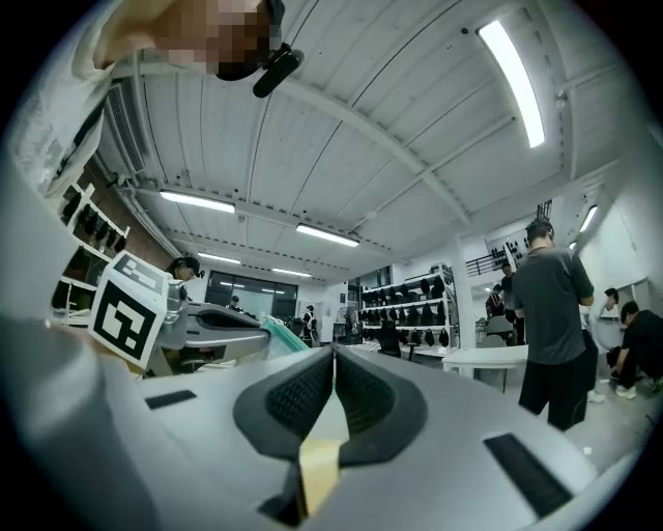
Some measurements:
estimated depth of the spot at (348, 158) (metres): 1.66
the spot at (425, 303) depth value (metres): 2.41
measured distance the spot at (396, 285) to the spot at (419, 325) (metres): 0.89
camera-to-spot at (396, 285) distance (metres): 3.03
measured depth of the spot at (419, 325) (metres): 2.48
